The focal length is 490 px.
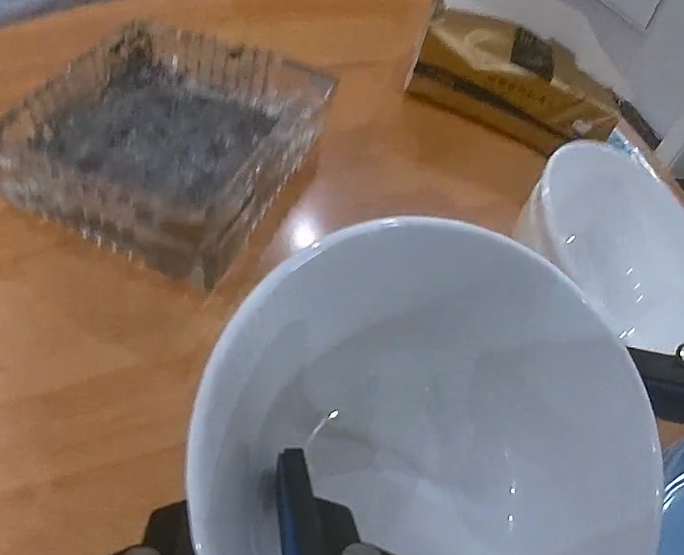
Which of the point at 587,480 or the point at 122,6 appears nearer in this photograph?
the point at 587,480

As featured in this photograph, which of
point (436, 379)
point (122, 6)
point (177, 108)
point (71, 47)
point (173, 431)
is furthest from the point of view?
point (122, 6)

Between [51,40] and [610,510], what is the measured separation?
0.46 metres

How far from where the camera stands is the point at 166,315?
0.684 feet

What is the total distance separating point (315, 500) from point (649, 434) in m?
0.09

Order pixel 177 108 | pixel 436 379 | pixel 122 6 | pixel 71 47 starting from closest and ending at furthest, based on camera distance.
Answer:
1. pixel 436 379
2. pixel 177 108
3. pixel 71 47
4. pixel 122 6

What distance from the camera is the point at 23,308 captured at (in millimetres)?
192

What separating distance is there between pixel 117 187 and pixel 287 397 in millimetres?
128

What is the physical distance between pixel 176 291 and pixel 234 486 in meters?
0.14

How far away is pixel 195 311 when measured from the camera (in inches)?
8.40

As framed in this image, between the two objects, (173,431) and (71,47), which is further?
(71,47)

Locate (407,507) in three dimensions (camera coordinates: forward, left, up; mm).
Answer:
(141, -23, -71)

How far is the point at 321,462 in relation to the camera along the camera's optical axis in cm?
13.6

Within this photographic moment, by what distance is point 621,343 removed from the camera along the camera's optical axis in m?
0.12

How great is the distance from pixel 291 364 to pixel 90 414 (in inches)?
4.44

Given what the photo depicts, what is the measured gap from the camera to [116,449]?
6.69 inches

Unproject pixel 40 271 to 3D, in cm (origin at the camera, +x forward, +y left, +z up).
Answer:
(20.5, 14.6, 0.7)

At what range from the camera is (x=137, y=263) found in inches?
8.64

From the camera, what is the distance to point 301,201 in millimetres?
266

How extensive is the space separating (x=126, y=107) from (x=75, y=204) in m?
0.10

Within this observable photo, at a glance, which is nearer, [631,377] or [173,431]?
[631,377]

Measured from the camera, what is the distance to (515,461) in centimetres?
14.2

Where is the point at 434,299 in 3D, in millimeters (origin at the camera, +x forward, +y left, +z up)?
(133, -26, -6)
